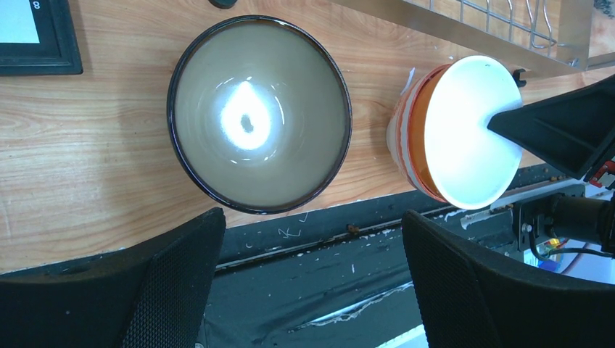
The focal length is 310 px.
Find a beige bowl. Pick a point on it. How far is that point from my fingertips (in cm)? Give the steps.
Where the fingertips would meet: pixel (311, 216), depth ≈ 14.9 cm
Beige bowl: pixel (259, 112), depth ≈ 22.7 cm
Ahead = object depth - fingertip depth = 22.7 - 14.9 = 7.8 cm
Right of the fingertips ≈ -3.8 cm
Down from the fingertips ≈ -6.5 cm
Distance = √(ahead² + right² + down²) = √(7.8² + (-3.8)² + (-6.5)²) = 10.8 cm
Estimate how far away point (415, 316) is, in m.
0.338
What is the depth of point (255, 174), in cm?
21.7
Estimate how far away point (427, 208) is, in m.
0.361
